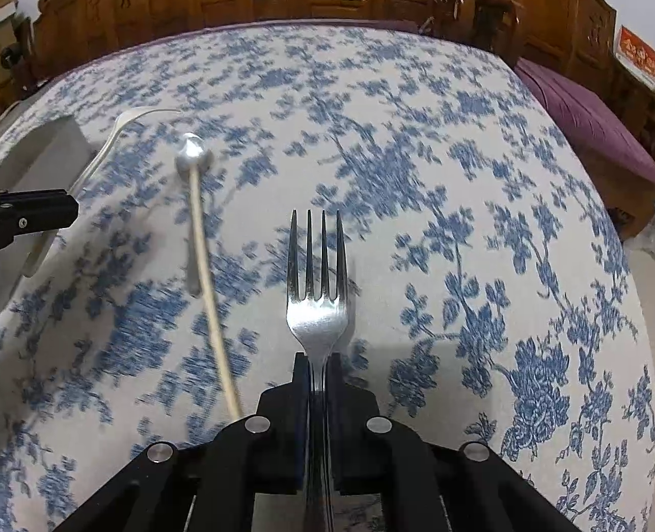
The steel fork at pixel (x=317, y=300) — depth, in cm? It's roughly 14 centimetres from the lens.
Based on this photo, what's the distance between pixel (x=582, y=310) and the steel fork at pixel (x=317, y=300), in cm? Approximately 18 centimetres.
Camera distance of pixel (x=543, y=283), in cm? It's about 17 centimetres away.
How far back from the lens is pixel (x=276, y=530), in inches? Pixel (x=276, y=530) sits about 4 inches away.
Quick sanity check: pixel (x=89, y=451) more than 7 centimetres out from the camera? Yes
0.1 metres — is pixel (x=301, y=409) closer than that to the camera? Yes
